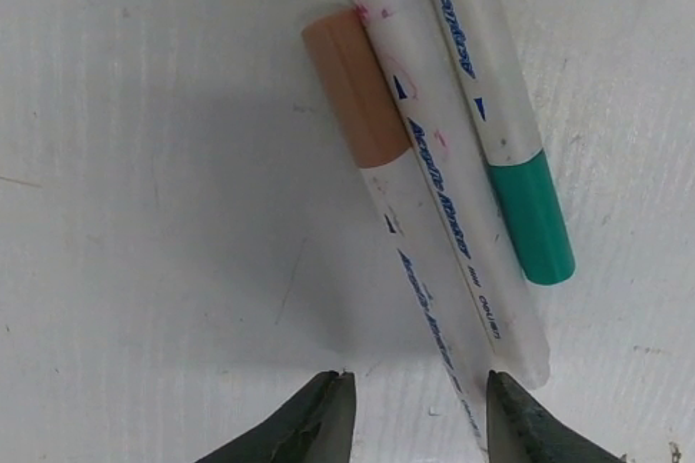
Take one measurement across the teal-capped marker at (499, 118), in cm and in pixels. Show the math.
Real size ~ 1.3 cm
Edges: (476, 126), (531, 108)
Size in pixels = sqrt((531 - 476)**2 + (126 - 108)**2) = 58 px
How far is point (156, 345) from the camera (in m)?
0.15
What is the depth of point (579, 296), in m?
0.16
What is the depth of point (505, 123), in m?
0.13
